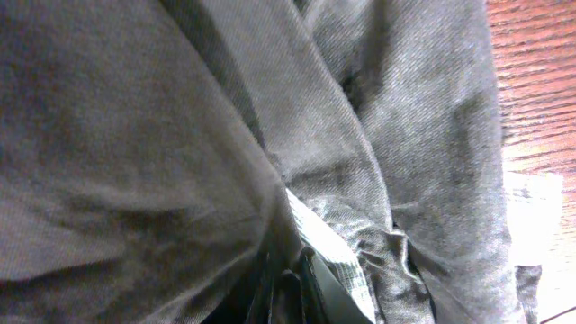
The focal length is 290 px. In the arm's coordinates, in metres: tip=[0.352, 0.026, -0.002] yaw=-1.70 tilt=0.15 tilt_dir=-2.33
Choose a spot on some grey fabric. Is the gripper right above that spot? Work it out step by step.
Grey fabric: pixel (180, 135)
Going straight down, the gripper lands at: (284, 268)
Offset right in the picture ≈ -0.026 m
Offset up in the picture ≈ 0.045 m
Picture right, in the arm's axes = (cos(yaw), sin(yaw)) = (cos(-1.70), sin(-1.70)) = (-0.129, -0.992)
Picture up, in the arm's axes = (-sin(yaw), cos(yaw)) = (0.992, -0.129)
Move = offset right × picture right + offset up × picture up = -0.026 × (-0.129, -0.992) + 0.045 × (0.992, -0.129) = (0.048, 0.020) m
Target = tip + move = (0.352, 0.026) + (0.048, 0.020) = (0.400, 0.046) m
Length of the move = √(0.048² + 0.020²) = 0.052 m
Lined up (within 0.02 m)? 0.052 ≥ 0.02, so no
